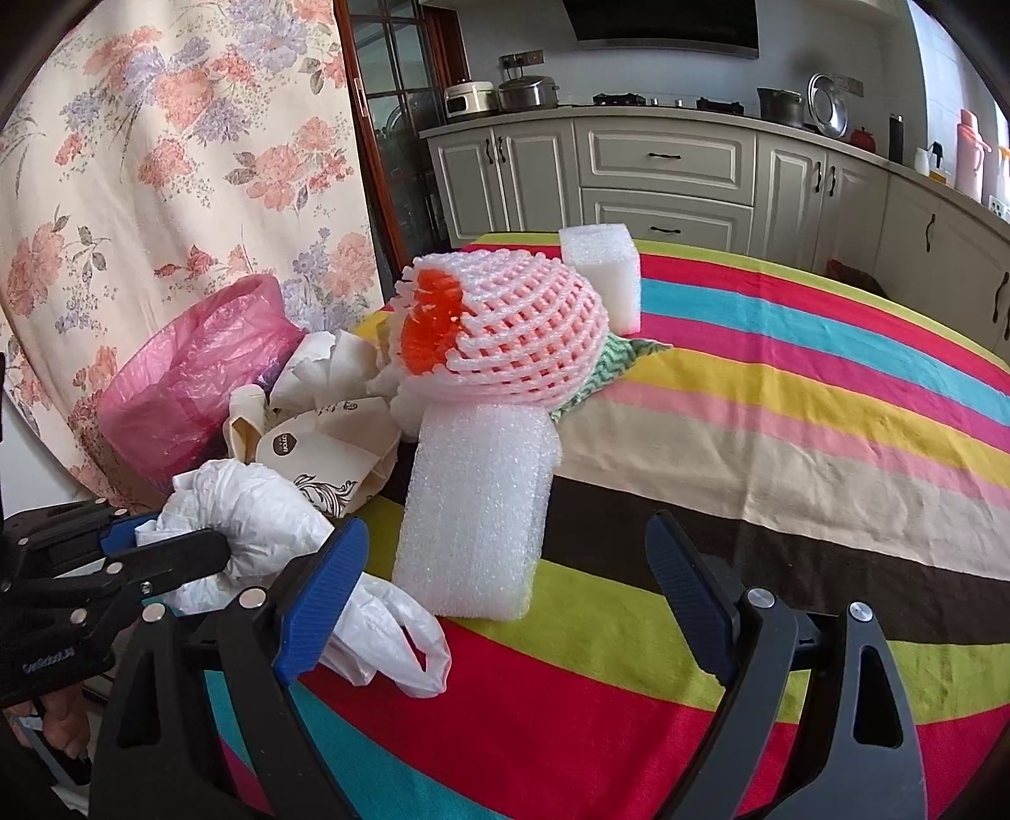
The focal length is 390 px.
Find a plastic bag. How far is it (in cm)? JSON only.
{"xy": [208, 354], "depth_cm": 22.8}
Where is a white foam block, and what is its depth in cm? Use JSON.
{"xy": [471, 533], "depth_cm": 13.7}
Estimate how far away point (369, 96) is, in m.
1.38
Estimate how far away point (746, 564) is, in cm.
14.1
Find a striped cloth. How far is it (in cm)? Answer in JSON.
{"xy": [825, 439], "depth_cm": 17.5}
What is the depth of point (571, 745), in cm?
10.4
